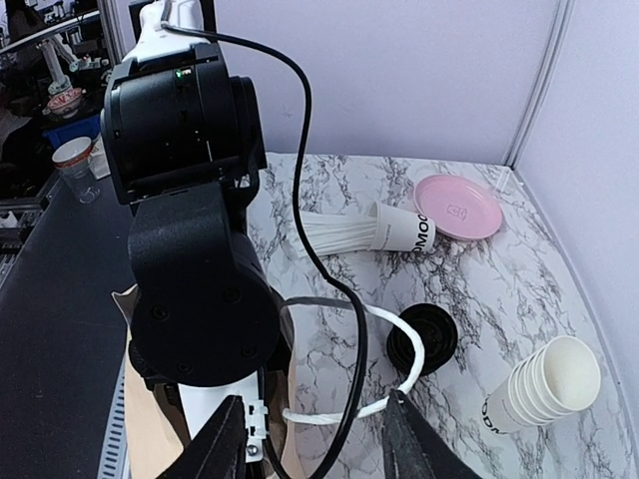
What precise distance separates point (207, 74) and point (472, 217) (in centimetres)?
65.7

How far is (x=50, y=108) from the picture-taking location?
735 mm

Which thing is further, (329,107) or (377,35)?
(329,107)

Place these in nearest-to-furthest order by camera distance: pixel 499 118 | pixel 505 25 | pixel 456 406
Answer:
pixel 456 406
pixel 505 25
pixel 499 118

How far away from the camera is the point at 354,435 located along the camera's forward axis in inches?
15.65

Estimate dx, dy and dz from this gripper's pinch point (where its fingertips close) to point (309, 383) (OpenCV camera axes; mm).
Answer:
(-4, 151, 355)

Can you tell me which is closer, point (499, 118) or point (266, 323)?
point (266, 323)

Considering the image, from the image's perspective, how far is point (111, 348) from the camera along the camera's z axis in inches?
18.35

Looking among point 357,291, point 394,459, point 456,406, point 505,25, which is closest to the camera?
point 394,459

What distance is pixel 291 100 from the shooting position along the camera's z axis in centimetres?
77.6

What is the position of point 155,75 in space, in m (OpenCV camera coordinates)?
(-0.081, -0.084, 0.153)

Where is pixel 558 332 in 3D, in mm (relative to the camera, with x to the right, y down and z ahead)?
(445, 172, 493)

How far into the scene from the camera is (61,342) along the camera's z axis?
46.1 centimetres

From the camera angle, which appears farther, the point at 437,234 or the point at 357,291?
the point at 437,234

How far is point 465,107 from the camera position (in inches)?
30.31

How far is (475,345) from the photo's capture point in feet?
1.593

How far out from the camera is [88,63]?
97.0 centimetres

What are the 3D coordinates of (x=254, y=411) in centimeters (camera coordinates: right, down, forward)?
(-3.0, 9.3, 16.5)

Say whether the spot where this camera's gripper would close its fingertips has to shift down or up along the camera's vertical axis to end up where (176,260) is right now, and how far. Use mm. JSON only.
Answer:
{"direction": "up", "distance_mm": 44}

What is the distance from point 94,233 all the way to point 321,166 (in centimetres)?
53.6

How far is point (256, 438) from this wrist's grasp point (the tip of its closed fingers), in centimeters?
9.5

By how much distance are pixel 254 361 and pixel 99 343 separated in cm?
48.4

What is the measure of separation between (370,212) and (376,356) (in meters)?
0.265

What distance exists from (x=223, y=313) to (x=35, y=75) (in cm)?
174.9

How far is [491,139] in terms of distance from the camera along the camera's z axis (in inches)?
32.82

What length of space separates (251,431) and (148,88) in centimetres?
18.6

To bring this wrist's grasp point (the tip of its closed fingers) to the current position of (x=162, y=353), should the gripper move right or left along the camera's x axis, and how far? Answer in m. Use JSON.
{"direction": "left", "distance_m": 0.057}
